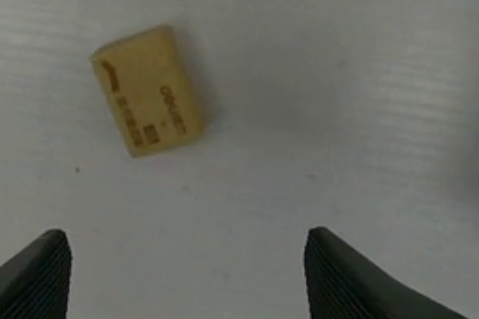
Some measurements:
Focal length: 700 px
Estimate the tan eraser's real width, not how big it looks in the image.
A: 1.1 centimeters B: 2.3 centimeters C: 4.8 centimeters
B
